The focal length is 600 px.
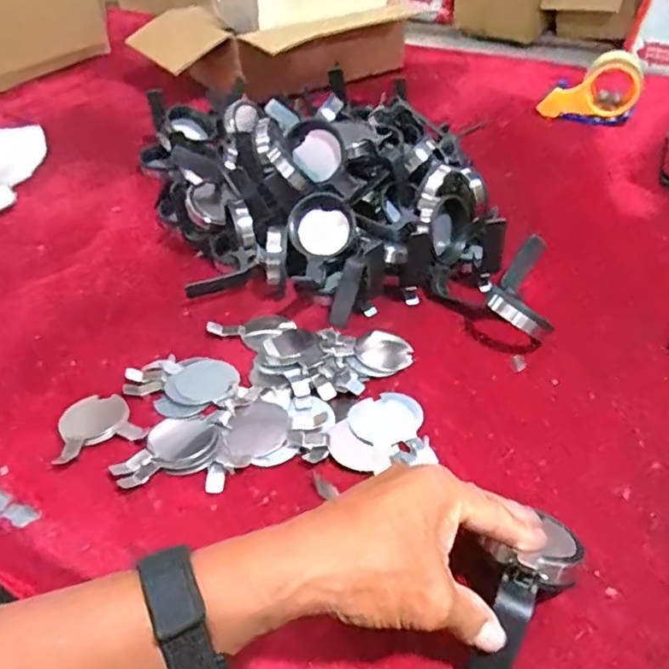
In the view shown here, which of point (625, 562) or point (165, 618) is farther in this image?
point (625, 562)

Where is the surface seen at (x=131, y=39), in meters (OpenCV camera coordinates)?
(-0.407, -0.589, 1.232)

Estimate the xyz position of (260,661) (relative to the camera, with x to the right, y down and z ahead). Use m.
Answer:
(-0.045, 0.200, 0.360)

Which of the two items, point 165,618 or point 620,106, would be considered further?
point 620,106

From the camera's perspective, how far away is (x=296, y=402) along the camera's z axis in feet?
1.725

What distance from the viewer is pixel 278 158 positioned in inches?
26.32

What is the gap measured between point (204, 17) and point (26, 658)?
124.1cm

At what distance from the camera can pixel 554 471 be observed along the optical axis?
474 mm

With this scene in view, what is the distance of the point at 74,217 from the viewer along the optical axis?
2.738 feet

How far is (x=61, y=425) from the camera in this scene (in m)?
0.527

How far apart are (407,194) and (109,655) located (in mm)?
587

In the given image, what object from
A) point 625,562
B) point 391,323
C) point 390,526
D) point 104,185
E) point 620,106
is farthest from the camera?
point 620,106

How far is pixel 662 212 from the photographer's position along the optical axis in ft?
2.569

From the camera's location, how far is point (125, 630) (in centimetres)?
26.4

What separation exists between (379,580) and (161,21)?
1283 millimetres

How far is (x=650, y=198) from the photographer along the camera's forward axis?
0.804 metres

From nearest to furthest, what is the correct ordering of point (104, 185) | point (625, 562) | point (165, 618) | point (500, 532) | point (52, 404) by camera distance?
1. point (165, 618)
2. point (500, 532)
3. point (625, 562)
4. point (52, 404)
5. point (104, 185)

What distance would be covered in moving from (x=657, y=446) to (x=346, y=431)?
0.854 feet

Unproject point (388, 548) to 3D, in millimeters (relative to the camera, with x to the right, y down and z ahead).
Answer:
(27, 108, 297)

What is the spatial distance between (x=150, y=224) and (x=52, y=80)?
2.384ft

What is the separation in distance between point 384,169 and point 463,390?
293 mm

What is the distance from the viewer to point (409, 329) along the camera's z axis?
624 mm

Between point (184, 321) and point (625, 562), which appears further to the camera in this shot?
point (184, 321)
